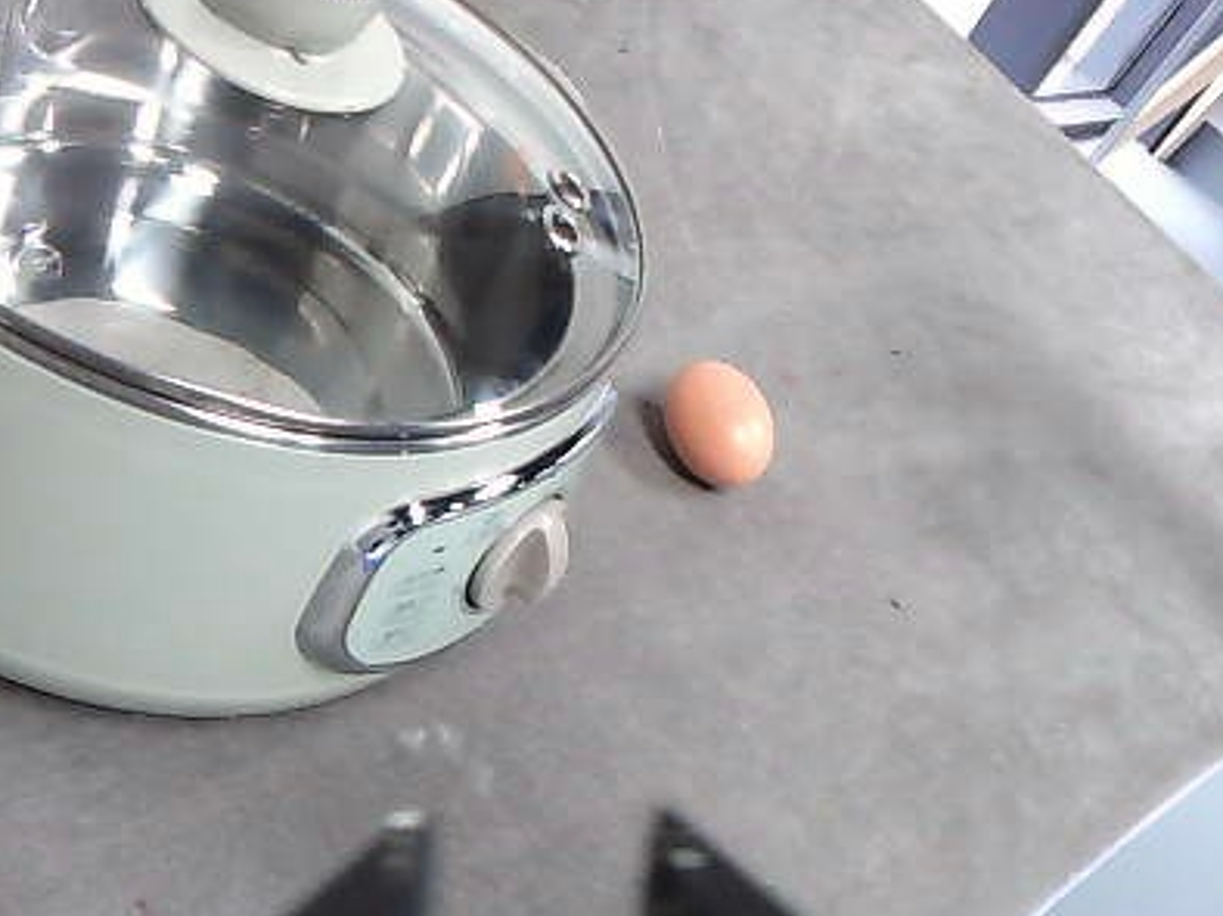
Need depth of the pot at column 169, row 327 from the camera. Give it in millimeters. around 504 mm
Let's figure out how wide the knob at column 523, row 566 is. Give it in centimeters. around 3.4 cm
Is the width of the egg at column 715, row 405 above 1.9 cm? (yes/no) yes
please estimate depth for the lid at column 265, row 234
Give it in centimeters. around 49.6 cm
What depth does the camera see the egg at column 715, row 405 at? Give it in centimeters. around 58.5 cm
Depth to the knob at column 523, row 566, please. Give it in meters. around 0.400 m
